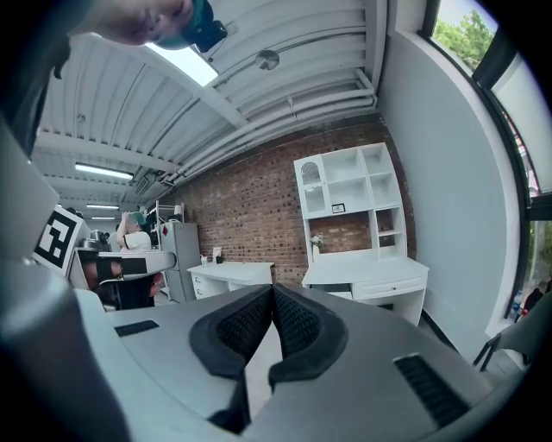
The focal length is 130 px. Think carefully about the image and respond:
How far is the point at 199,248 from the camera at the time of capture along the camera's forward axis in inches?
91.48

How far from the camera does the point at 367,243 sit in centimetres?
129.1

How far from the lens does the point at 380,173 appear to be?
1.006 meters

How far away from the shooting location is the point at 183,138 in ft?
5.836

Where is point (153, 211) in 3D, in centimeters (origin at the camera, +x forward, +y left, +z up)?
(208.4, 246.4, 13.1)

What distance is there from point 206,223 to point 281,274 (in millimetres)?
1633

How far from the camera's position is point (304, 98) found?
4.603 ft

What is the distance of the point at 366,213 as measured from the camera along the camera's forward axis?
1.312 meters

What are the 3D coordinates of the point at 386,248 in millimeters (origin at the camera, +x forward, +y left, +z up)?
(1126, -1205, -321)

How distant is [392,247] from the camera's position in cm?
110.6

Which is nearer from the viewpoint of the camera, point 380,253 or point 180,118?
point 380,253

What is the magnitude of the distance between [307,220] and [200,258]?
2.076 meters

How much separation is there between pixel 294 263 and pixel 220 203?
1561mm

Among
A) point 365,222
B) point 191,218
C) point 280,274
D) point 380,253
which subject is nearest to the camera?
point 380,253

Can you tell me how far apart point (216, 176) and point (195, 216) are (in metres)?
0.937

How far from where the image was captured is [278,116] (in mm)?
1311

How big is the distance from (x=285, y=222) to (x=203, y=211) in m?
1.662

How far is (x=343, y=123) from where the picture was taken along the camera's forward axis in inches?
55.48

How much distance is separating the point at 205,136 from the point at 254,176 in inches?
46.98

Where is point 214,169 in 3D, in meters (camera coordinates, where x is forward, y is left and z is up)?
(2.260, 1.151, 0.928)

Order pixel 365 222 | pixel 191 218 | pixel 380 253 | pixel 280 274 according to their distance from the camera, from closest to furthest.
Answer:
pixel 380 253, pixel 365 222, pixel 280 274, pixel 191 218

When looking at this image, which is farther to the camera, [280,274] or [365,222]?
[280,274]

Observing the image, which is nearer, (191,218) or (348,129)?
(348,129)
